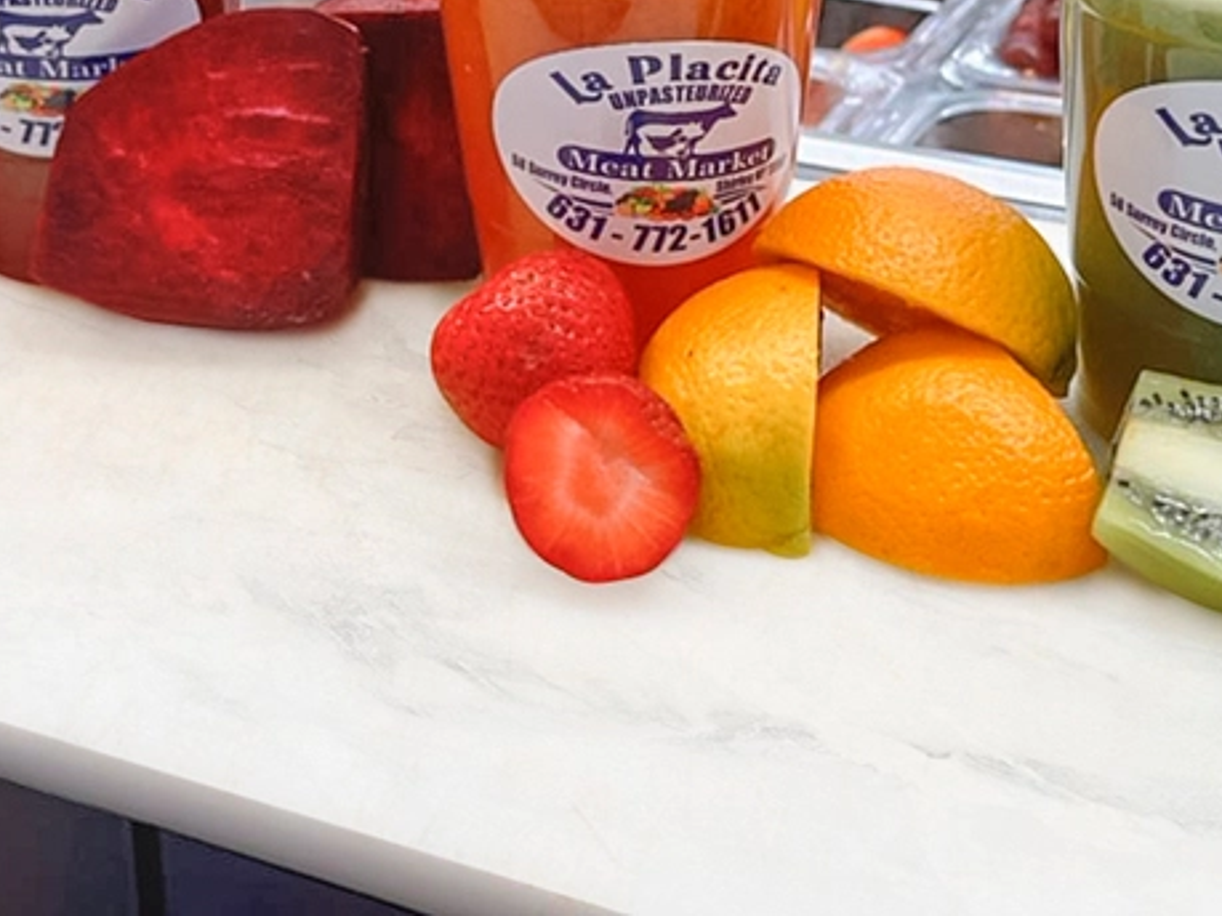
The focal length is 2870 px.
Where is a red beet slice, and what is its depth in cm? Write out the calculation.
Position in the image: (216, 177)
Edges: (65, 291), (366, 59)
Span in the image = √((366 - 65)² + (291 - 59)²) = 380 px
Actual span ≈ 8.3 cm
Distance from the camera = focal length × actual span / span in the image = 2870 × 8.3 / 380 = 62.7 cm
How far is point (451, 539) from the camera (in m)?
0.568
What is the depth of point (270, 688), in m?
0.529
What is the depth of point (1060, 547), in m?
0.548
